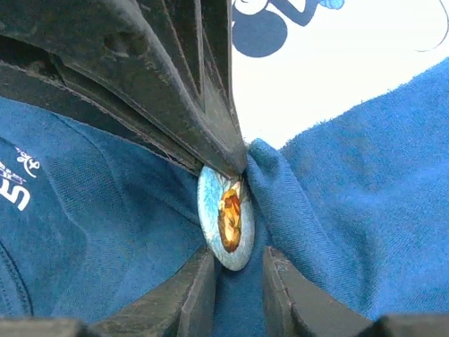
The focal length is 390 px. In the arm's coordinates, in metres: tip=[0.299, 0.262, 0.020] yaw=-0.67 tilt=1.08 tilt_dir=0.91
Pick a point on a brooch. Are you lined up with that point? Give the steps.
Brooch: at (227, 218)
Going straight down, the gripper lands at: (237, 255)
Gap right in the picture ≈ -0.004 m
Gap up in the picture ≈ 0.013 m
Picture right, in the arm's axes = (cos(yaw), sin(yaw)) = (cos(-0.67), sin(-0.67)) = (0.784, -0.621)
Picture up, in the arm's axes = (-sin(yaw), cos(yaw)) = (0.621, 0.784)
Move = gap right × picture right + gap up × picture up = -0.004 × (0.784, -0.621) + 0.013 × (0.621, 0.784) = (0.005, 0.013) m
Goal = tip + move = (0.299, 0.262) + (0.005, 0.013) = (0.304, 0.275) m
Distance to move = √(0.005² + 0.013²) = 0.014 m
Lined up (within 0.02 m)? 0.014 < 0.02, so yes
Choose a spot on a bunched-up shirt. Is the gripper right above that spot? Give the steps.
Bunched-up shirt: at (405, 191)
Going straight down, the gripper lands at: (237, 255)
Gap right in the picture ≈ 0.066 m
Gap up in the picture ≈ 0.025 m
Picture right, in the arm's axes = (cos(yaw), sin(yaw)) = (cos(-0.67), sin(-0.67)) = (0.784, -0.621)
Picture up, in the arm's axes = (-sin(yaw), cos(yaw)) = (0.621, 0.784)
Move = gap right × picture right + gap up × picture up = 0.066 × (0.784, -0.621) + 0.025 × (0.621, 0.784) = (0.067, -0.021) m
Goal = tip + move = (0.299, 0.262) + (0.067, -0.021) = (0.366, 0.241) m
Distance to move = √(0.067² + (-0.021)²) = 0.070 m
Lined up (within 0.02 m)? 0.070 ≥ 0.02, so no
